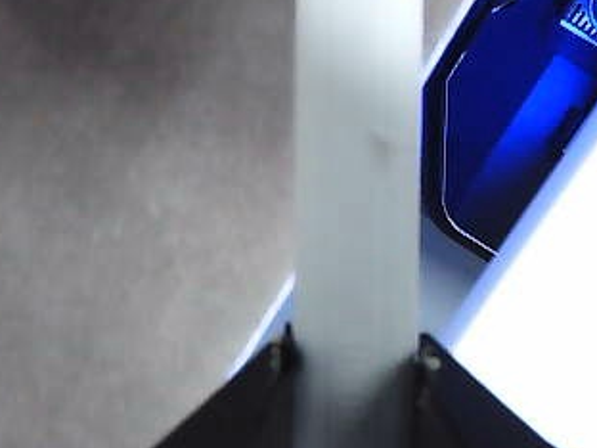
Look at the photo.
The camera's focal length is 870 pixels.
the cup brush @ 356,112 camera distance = 4.4 inches
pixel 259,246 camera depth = 9.4 inches
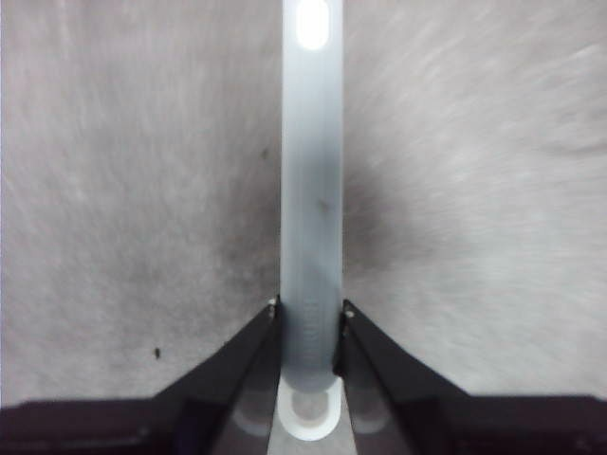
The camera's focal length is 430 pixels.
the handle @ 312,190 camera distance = 4.5 inches
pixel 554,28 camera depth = 11.7 inches
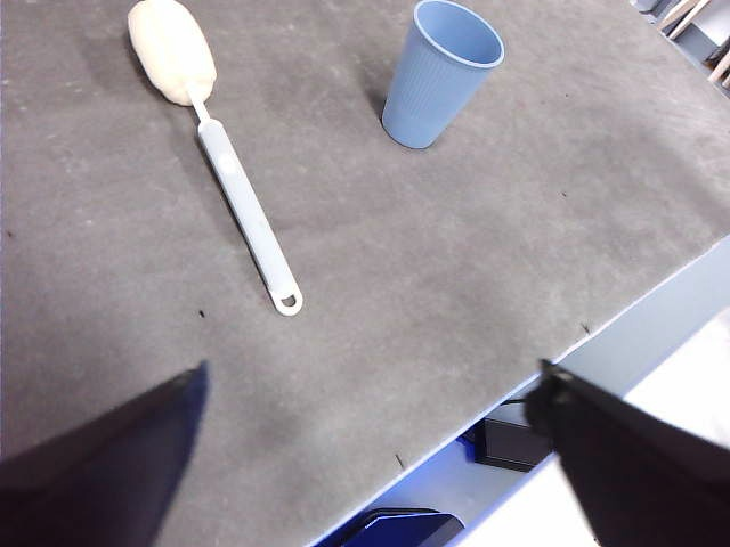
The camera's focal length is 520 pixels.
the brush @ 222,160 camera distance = 15.1 inches
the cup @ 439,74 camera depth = 16.6 inches
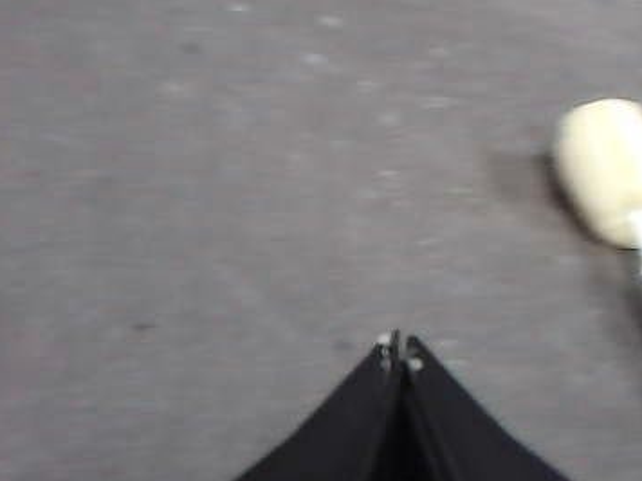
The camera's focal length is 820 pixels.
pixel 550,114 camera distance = 20.1 inches
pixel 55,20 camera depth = 19.3 inches
